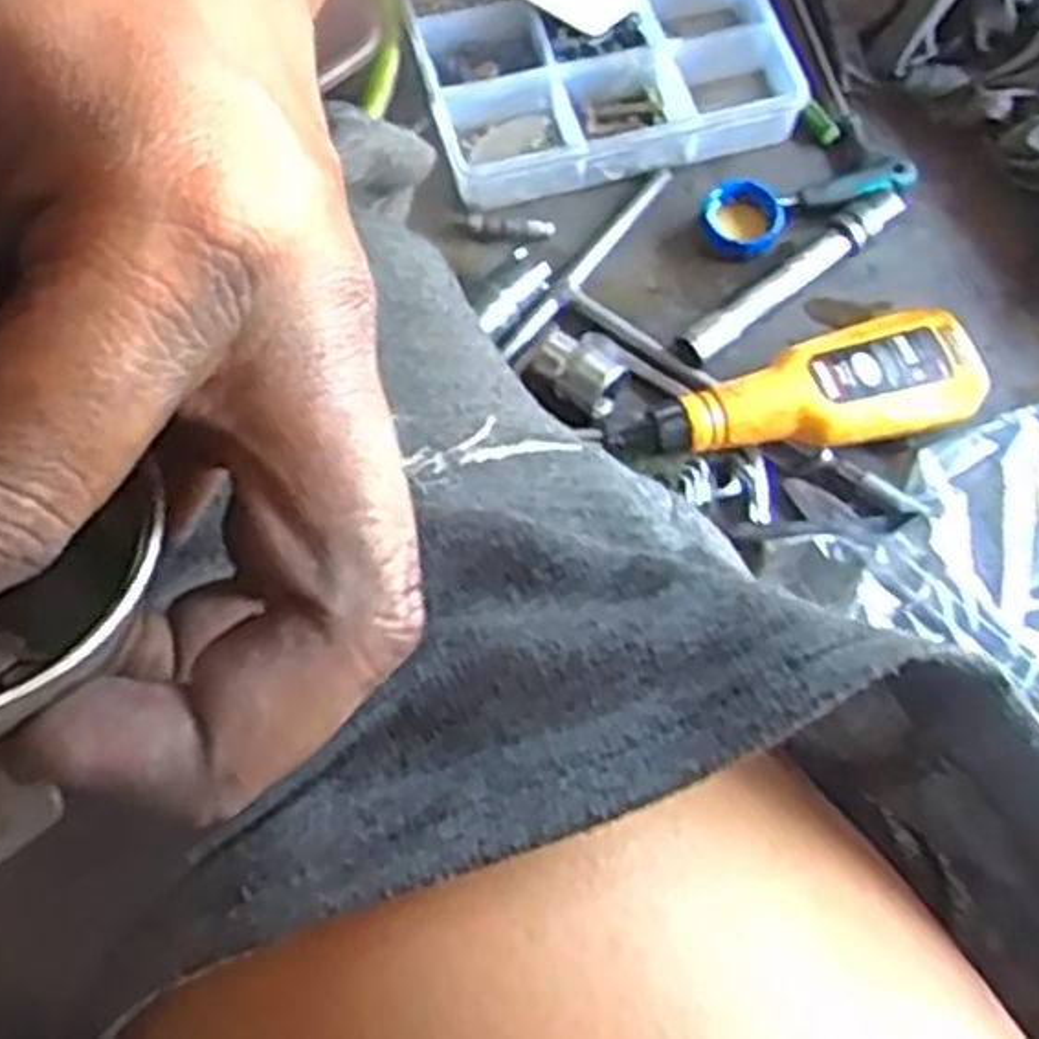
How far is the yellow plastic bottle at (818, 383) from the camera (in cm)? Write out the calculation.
Endpoints: (607, 445), (978, 352)
True size ≈ 18.6 cm
Size in the image = √((978 − 607)² + (445 − 352)²) = 382 px
Focal length ≈ 1250 px
Distance = focal length × true size ÷ size in the image = 1250 × 18.6 ÷ 382 = 60.9 cm
